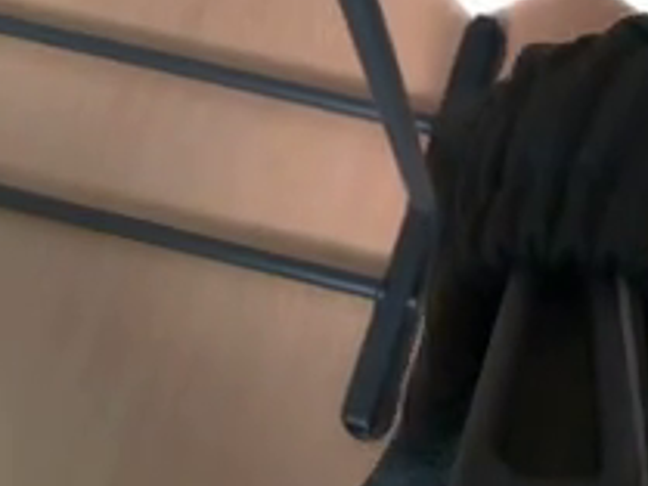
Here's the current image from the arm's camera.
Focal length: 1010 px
* **camera distance difference point [444, 44] vs point [395, 128]:** 26.2 cm
* **point [97, 199] camera depth:** 100.6 cm
* **nearer item, point [258, 363] vs point [128, 17]:** point [258, 363]
* **viewer distance to point [122, 280]:** 97.7 cm
* **point [196, 103] depth (from camera):** 102.3 cm
* **point [196, 103] ↔ point [122, 280] distance:** 18.3 cm
